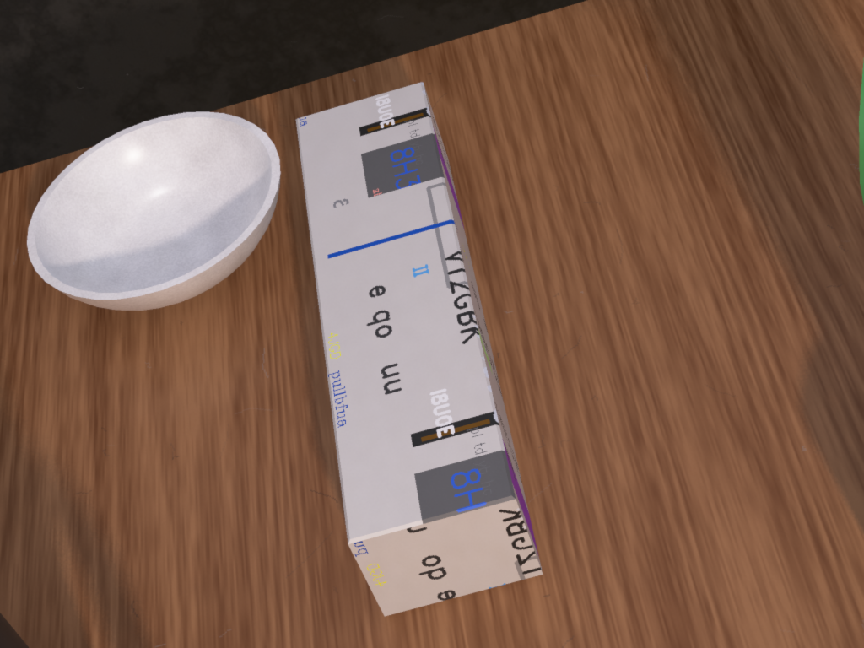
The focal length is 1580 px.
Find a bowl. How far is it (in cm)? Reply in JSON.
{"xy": [157, 212], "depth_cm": 57.2}
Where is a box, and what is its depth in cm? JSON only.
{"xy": [409, 359], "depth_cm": 44.6}
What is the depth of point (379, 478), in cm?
42.0
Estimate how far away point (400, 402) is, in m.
0.436
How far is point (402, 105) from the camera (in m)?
0.525
